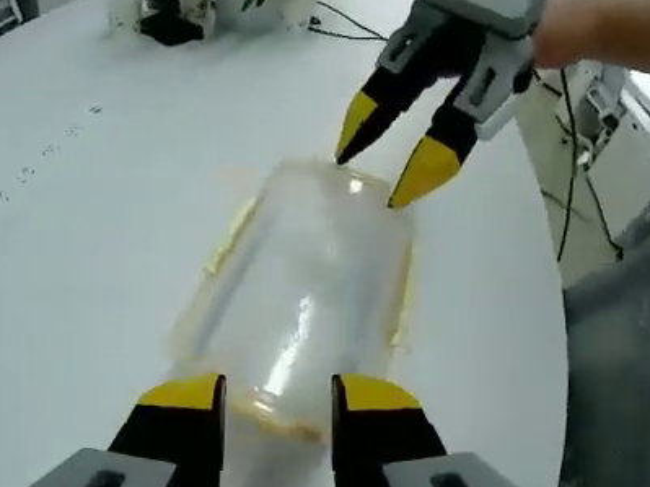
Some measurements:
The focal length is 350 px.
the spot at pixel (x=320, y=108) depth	42.5 cm.
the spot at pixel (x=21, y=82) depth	34.0 cm.
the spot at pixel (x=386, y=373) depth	24.0 cm.
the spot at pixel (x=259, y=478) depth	17.8 cm.
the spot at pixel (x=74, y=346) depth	18.9 cm.
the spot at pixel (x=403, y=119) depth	45.7 cm.
